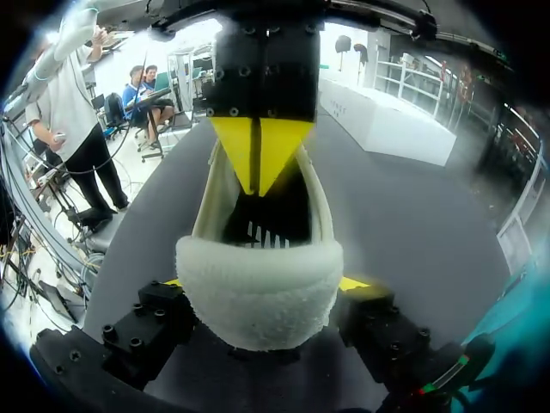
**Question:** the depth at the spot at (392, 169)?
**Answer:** 26.7cm.

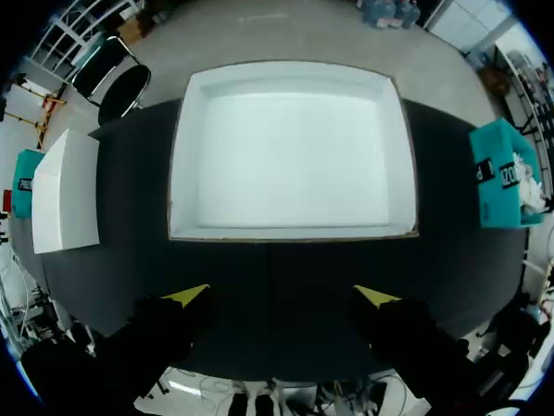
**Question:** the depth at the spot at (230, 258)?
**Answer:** 35.0cm.

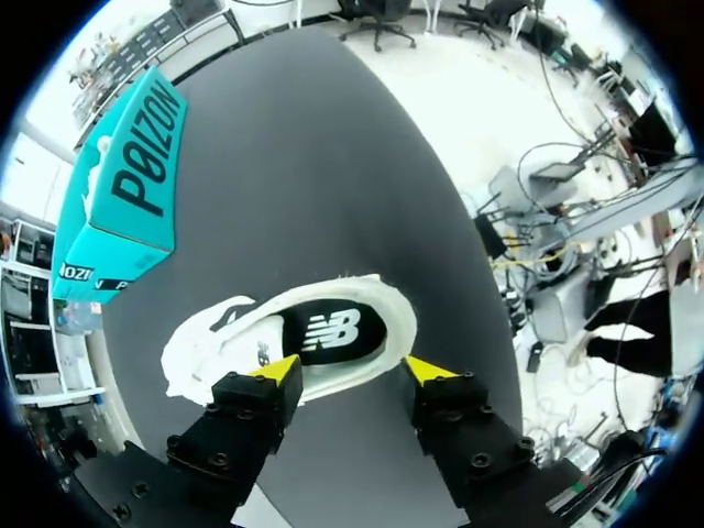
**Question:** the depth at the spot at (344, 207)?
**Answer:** 25.7cm.

